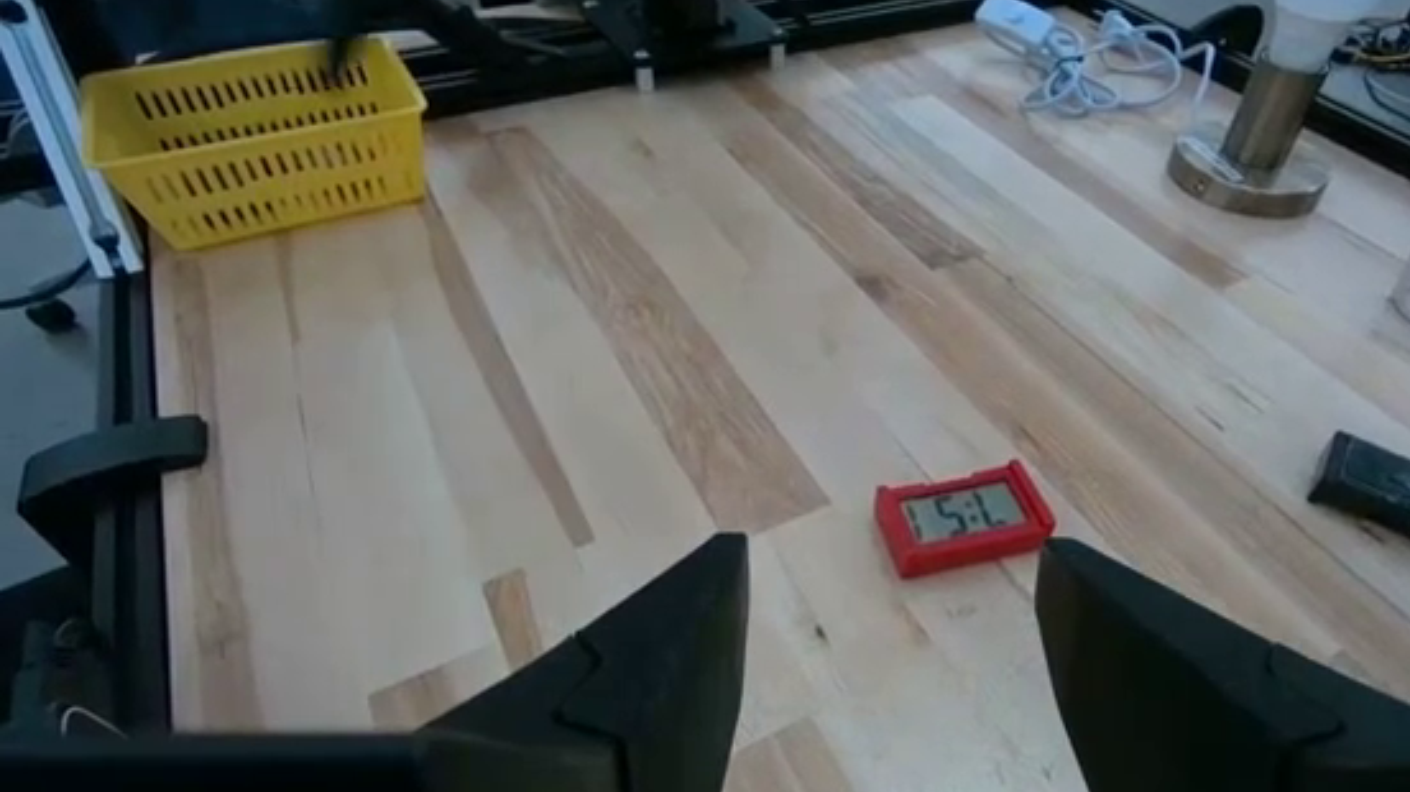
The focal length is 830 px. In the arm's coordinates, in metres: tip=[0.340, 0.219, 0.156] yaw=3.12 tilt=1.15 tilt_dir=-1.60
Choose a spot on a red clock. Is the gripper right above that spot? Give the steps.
Red clock: pixel (966, 522)
Where the gripper would land: below the picture
Offset right in the picture ≈ 0.047 m
Offset up in the picture ≈ 0.134 m
Picture right, in the arm's axes = (cos(yaw), sin(yaw)) = (cos(3.12), sin(3.12)) = (-1.000, 0.022)
Picture up, in the arm's axes = (-sin(yaw), cos(yaw)) = (-0.022, -1.000)
Move = offset right × picture right + offset up × picture up = 0.047 × (-1.000, 0.022) + 0.134 × (-0.022, -1.000) = (-0.050, -0.133) m
Target = tip + move = (0.340, 0.219) + (-0.050, -0.133) = (0.290, 0.086) m
Length of the move = √((-0.050)² + (-0.133)²) = 0.142 m
Lined up (within 0.02 m)? 0.142 ≥ 0.02, so no
